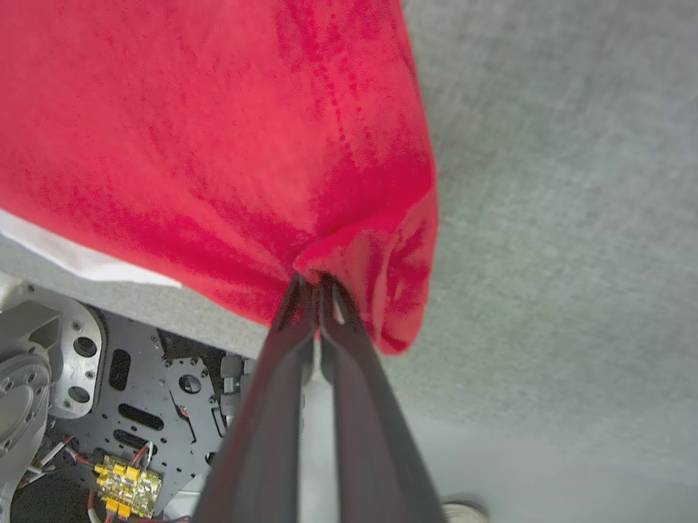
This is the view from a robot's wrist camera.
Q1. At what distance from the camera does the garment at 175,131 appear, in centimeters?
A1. 9.8 cm

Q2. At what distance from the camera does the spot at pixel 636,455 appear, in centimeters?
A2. 14.1 cm

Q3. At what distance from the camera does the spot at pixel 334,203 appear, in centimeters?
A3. 10.3 cm

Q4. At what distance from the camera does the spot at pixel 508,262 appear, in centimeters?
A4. 10.9 cm

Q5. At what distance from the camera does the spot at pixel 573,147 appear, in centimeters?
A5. 9.5 cm

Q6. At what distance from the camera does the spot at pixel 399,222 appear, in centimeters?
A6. 10.1 cm

